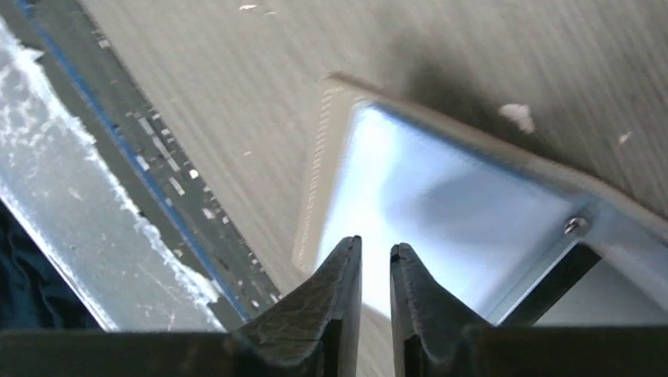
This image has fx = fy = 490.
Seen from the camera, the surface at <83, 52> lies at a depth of 29 centimeters.
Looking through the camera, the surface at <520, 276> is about 14 centimeters away.
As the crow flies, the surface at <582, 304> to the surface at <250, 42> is 15 centimeters.
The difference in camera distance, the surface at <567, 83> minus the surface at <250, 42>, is -7 centimeters.
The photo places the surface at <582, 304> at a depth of 13 centimeters.
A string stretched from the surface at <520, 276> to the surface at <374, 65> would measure 8 centimeters.
